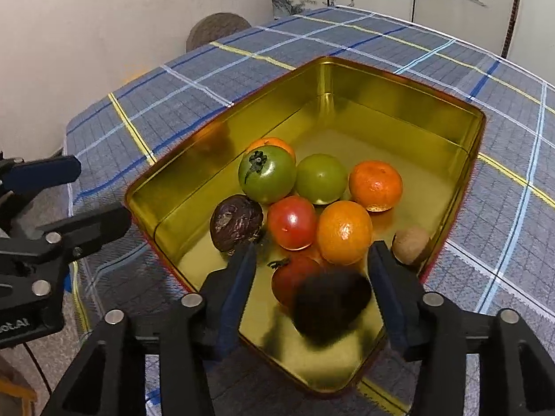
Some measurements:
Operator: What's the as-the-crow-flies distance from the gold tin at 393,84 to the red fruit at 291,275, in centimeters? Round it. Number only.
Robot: 20
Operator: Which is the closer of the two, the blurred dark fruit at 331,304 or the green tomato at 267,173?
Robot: blurred dark fruit
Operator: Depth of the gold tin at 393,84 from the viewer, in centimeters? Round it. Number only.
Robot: 24
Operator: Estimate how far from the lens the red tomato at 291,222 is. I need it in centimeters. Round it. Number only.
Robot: 16
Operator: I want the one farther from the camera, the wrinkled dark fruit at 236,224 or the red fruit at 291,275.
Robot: wrinkled dark fruit
